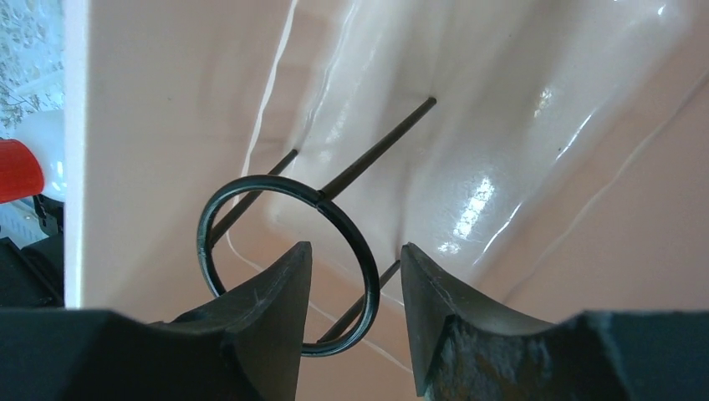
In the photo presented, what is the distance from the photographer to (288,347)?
10.1 centimetres

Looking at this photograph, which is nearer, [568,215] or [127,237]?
[127,237]

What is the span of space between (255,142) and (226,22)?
8.4 centimetres

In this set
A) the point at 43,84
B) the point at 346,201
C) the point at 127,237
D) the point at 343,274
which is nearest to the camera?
the point at 127,237

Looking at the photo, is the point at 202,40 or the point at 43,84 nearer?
the point at 202,40

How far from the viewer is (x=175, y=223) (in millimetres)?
210

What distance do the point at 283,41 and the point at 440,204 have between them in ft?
0.457

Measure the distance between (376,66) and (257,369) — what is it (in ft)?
0.650

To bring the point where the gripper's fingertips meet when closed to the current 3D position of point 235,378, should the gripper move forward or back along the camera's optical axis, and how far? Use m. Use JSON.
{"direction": "back", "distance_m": 0.089}

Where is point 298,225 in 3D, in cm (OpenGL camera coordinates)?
(-4.8, -1.7, -29.4)

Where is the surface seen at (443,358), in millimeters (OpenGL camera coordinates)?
(18, -33, -76)

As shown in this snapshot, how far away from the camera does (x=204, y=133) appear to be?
188 millimetres

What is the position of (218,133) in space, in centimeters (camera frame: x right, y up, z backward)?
(-7.7, 3.9, -19.8)

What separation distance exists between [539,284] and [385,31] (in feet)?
0.623

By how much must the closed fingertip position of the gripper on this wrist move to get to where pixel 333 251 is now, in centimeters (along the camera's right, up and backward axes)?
(-1.9, -1.9, -14.2)

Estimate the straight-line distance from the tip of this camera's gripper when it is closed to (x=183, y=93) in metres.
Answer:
0.103

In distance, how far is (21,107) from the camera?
37.7cm

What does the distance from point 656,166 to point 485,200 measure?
0.090m

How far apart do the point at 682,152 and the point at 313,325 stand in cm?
23.6

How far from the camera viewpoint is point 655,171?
0.631ft

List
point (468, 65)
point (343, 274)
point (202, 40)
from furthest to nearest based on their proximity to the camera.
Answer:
point (343, 274)
point (468, 65)
point (202, 40)

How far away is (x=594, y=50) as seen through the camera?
0.183 m

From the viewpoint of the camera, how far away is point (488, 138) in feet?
0.714

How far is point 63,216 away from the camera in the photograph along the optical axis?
0.405m

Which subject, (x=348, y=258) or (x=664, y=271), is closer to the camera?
(x=664, y=271)

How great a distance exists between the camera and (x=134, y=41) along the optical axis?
0.417 ft

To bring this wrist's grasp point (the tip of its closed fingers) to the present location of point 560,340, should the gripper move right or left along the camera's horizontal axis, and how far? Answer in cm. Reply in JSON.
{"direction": "right", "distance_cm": 2.2}
